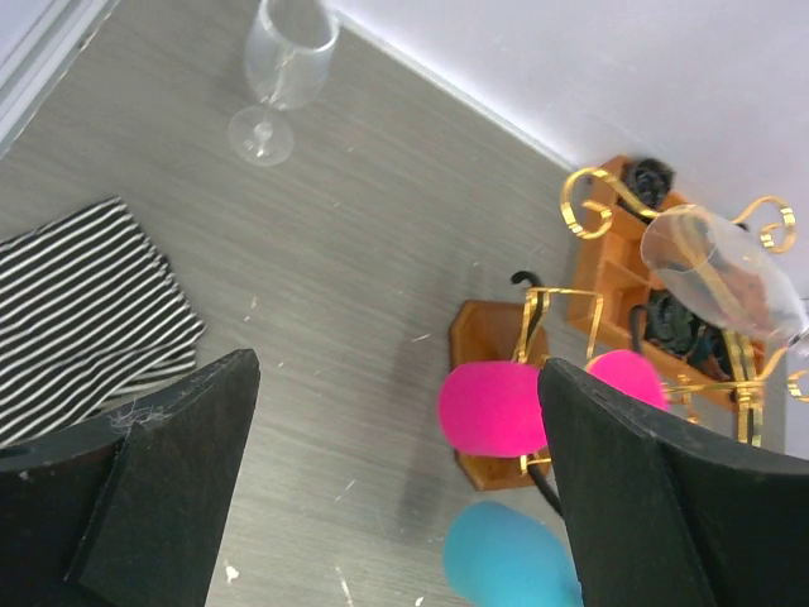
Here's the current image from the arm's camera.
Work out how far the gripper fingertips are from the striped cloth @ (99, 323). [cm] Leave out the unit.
37.1
